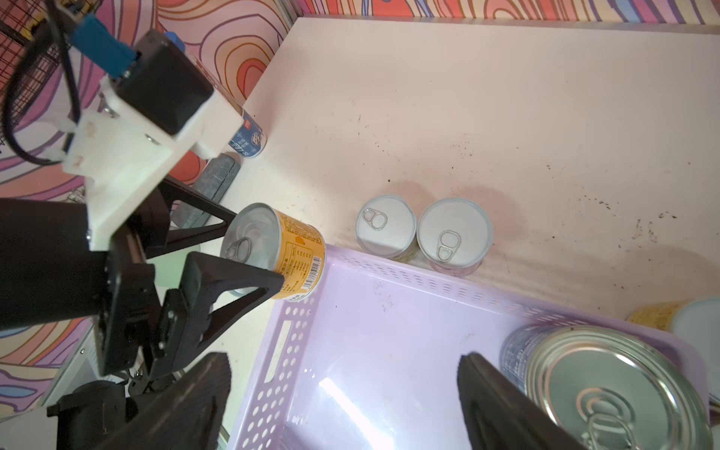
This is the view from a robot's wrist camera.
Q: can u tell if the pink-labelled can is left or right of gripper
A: right
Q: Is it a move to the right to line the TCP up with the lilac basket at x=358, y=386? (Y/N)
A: Y
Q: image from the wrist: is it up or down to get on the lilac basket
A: down
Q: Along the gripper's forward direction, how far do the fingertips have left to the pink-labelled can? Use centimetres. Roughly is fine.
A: 18
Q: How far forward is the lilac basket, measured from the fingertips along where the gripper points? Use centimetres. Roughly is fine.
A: 13
